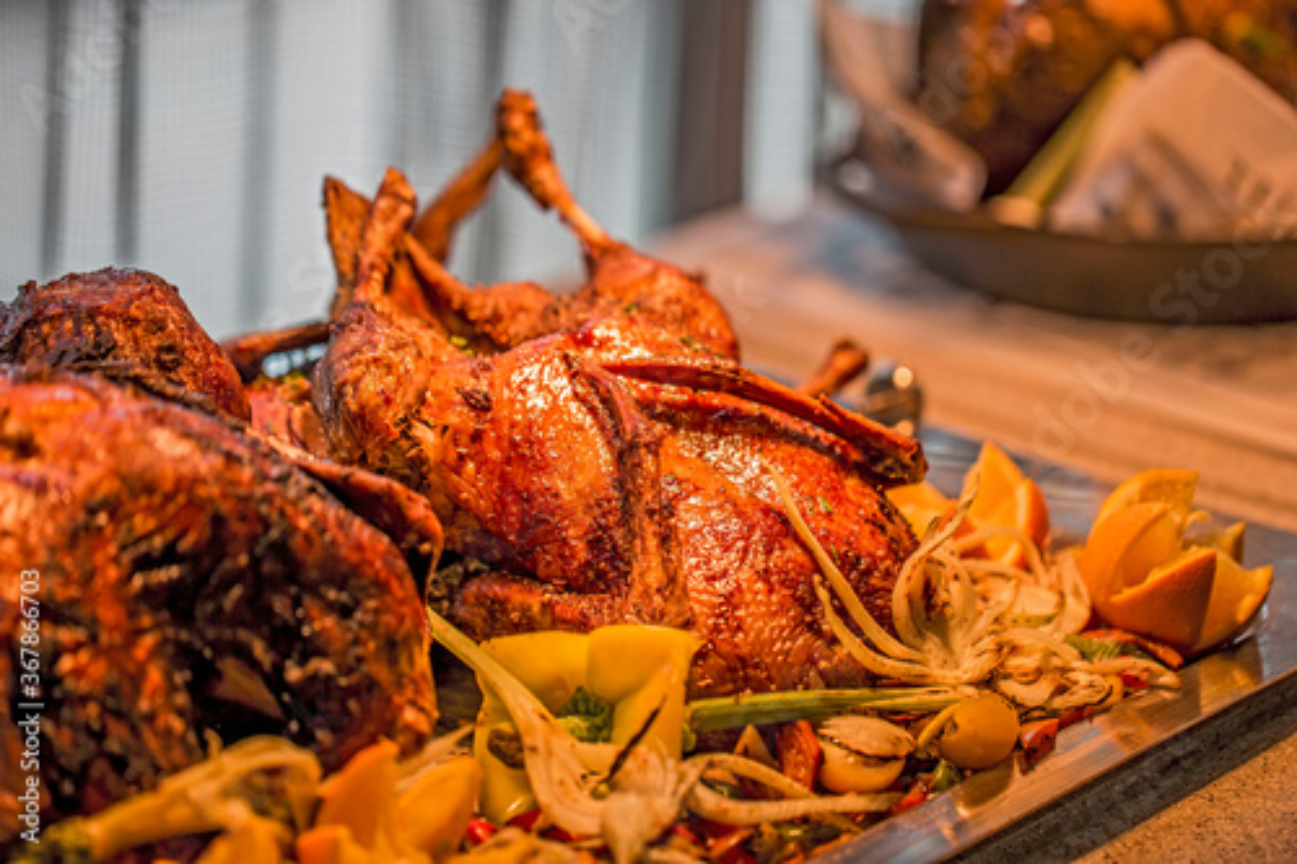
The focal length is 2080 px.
1. Not the length, the width: how wide is the juicy glazed meat at (605, 447)? Give it in inches. A rough figure will do.
7 inches
2. Estimate the distance between the camera and the juicy glazed meat at (605, 447). Give it in inches. A rough figure will do.
34 inches
3. Q: distance between the green lemongrass stalk at (813, 704) and the juicy glazed meat at (605, 447)? Give it in inches. A rough figure will do.
5 inches
